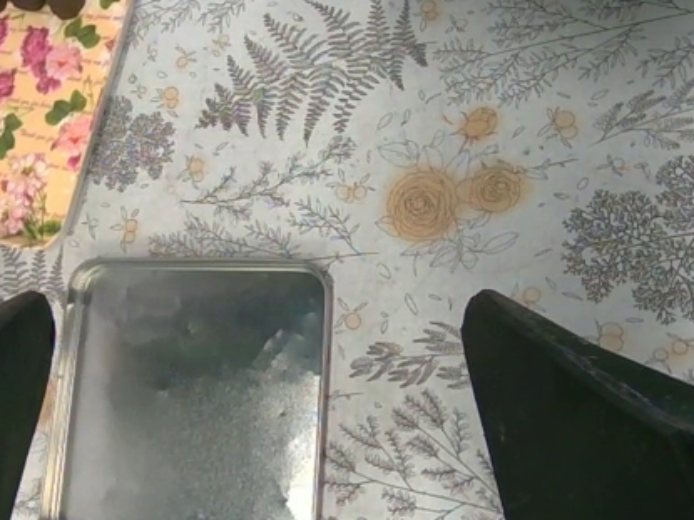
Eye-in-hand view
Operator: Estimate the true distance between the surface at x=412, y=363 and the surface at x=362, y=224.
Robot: 8.5 centimeters.
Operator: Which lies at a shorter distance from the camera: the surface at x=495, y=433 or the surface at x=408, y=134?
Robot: The surface at x=495, y=433.
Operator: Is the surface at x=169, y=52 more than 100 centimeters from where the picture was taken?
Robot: No.
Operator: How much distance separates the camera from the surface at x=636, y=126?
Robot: 39.6 centimeters.
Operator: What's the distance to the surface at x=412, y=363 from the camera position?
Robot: 40.8 centimeters.
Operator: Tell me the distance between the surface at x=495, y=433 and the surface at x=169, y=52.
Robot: 43.1 centimeters.
